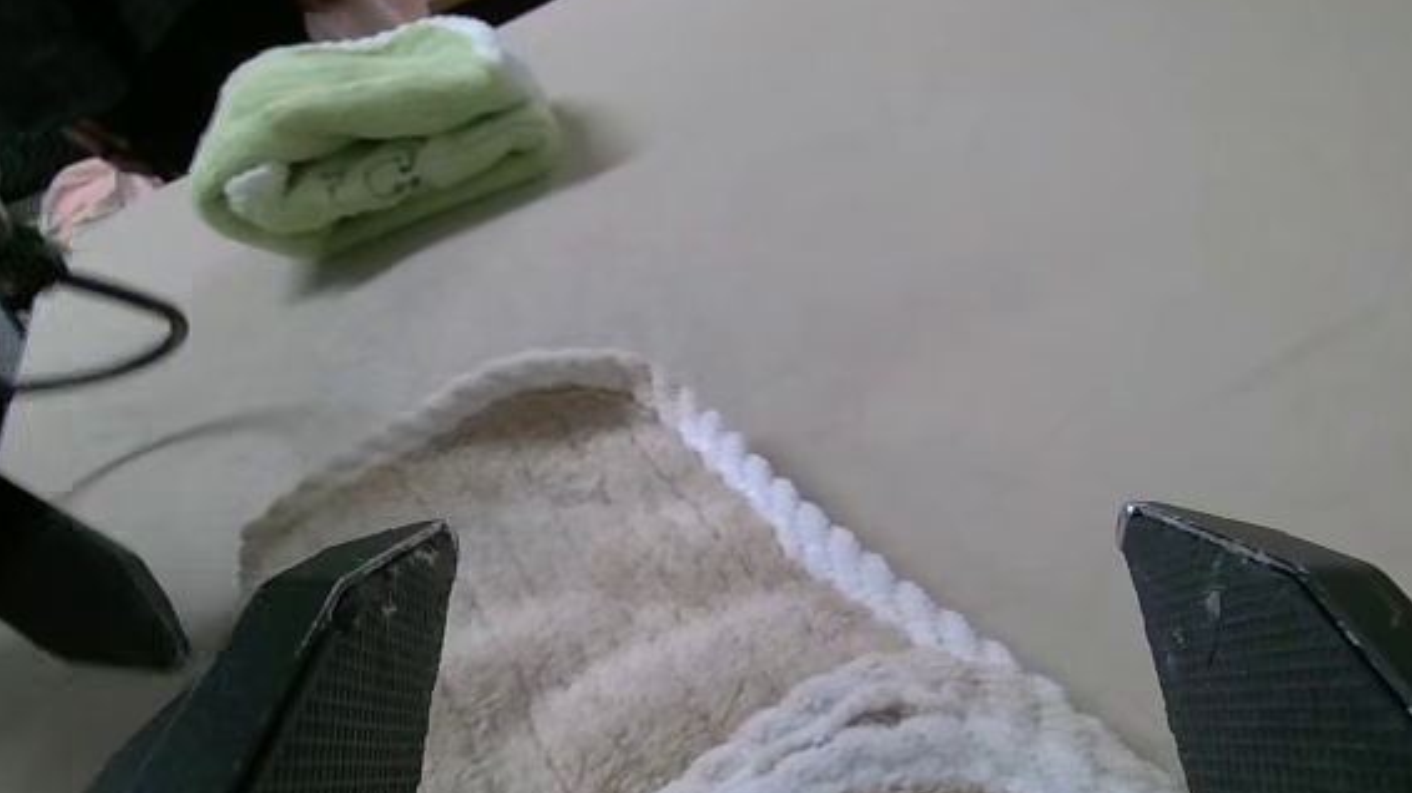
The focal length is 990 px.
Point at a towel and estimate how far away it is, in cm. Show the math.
Pixel: (338, 143)
Opposite edges: (189, 193), (526, 68)
Span in pixels = sqrt((526 - 189)^2 + (193 - 68)^2) = 359 px
True span: about 13.9 cm
Distance = focal length * true span / span in pixels = 990 * 13.9 / 359 = 38.3 cm
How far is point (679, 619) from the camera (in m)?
0.18
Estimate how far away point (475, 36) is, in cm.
41.0
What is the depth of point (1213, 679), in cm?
8.5
